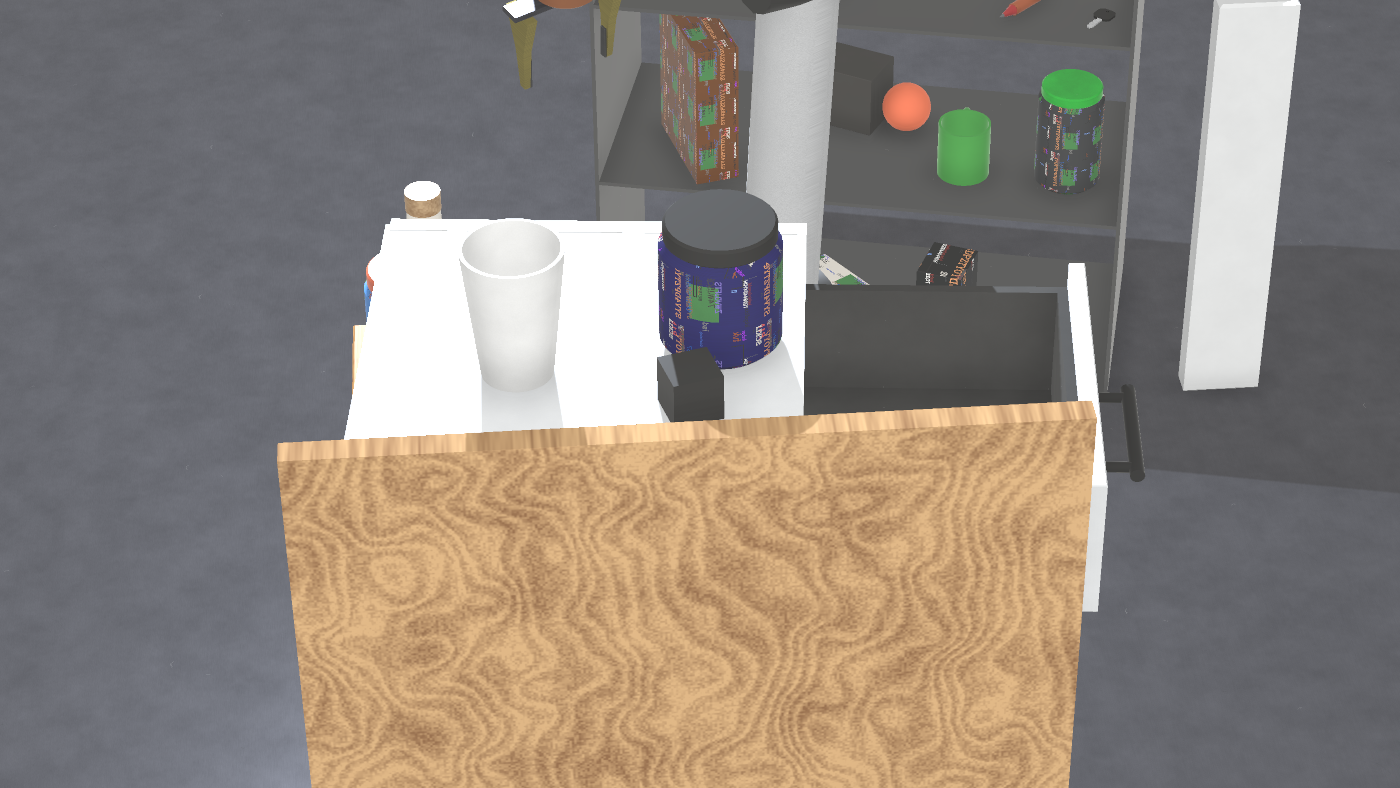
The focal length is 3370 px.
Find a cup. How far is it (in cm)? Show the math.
Position in the image: (513, 299)
Edges: (511, 218), (511, 391)
Span in the image = 391 - 218 = 173 px
Real span ~ 12.1 cm
Distance = focal length * real span / span in the image = 3370 * 12.1 / 173 = 235.7 cm
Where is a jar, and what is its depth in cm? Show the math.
Position in the image: (721, 277)
Edges: (720, 189), (720, 368)
Span in the image = 368 - 189 = 179 px
Real span ~ 12.7 cm
Distance = focal length * real span / span in the image = 3370 * 12.7 / 179 = 239.1 cm
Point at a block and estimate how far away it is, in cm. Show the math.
Position in the image: (690, 386)
Edges: (688, 351), (692, 420)
Span in the image = sqrt((692 - 688)**2 + (420 - 351)**2) = 69 px
Real span ~ 4.8 cm
Distance = focal length * real span / span in the image = 3370 * 4.8 / 69 = 234.4 cm
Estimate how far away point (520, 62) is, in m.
3.253
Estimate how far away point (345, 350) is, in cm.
471.8
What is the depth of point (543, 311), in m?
2.328
